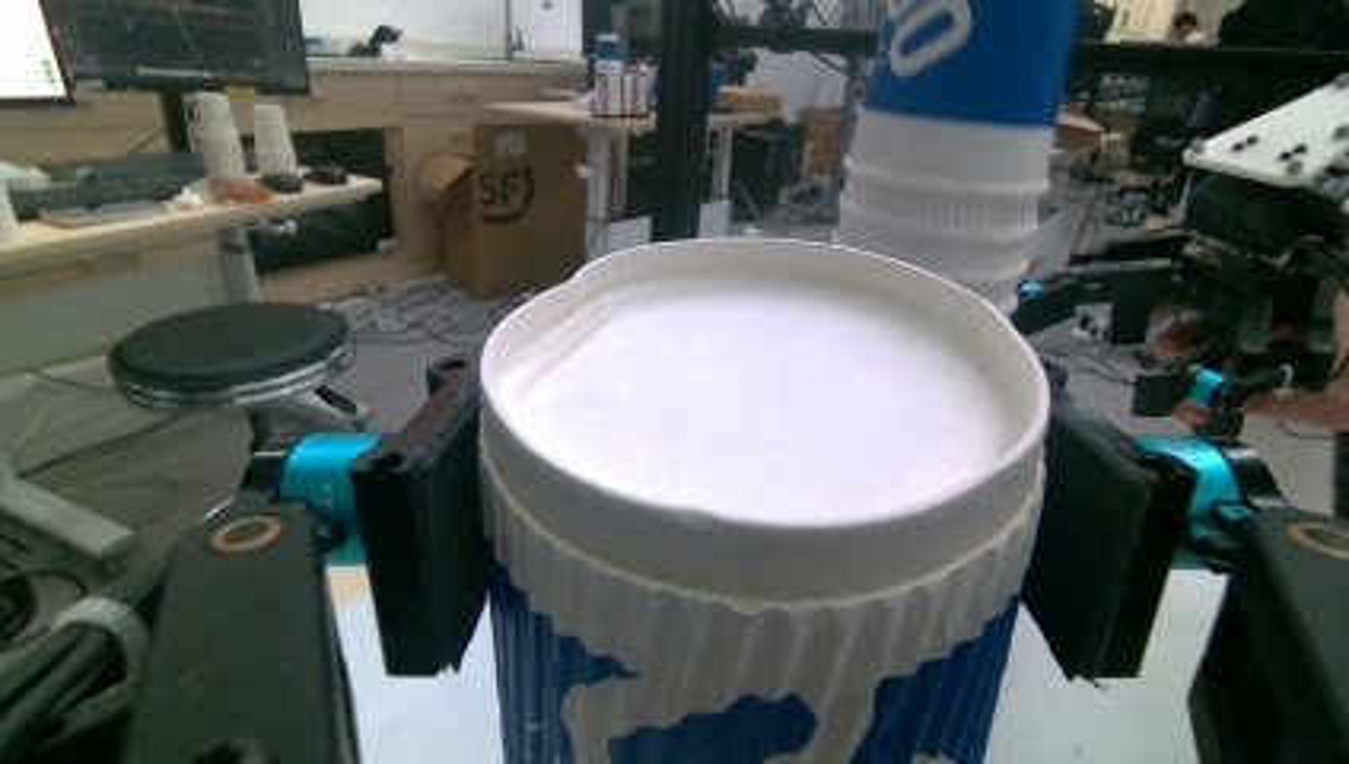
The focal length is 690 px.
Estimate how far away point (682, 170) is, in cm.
142.6
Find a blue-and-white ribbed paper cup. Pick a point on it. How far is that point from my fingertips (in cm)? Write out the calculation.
Where the fingertips would meet: pixel (733, 427), depth ≈ 11.4 cm
Blue-and-white ribbed paper cup: pixel (952, 135), depth ≈ 23.8 cm
Forward = object depth − fingertip depth = 23.8 − 11.4 = 12.4 cm
Right of the fingertips ≈ 8.7 cm
Down from the fingertips ≈ -9.3 cm
Straight-line distance = √(forward² + right² + down²) = √(12.4² + 8.7² + (-9.3)²) = 17.8 cm
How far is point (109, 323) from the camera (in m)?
1.493
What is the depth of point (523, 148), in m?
2.516
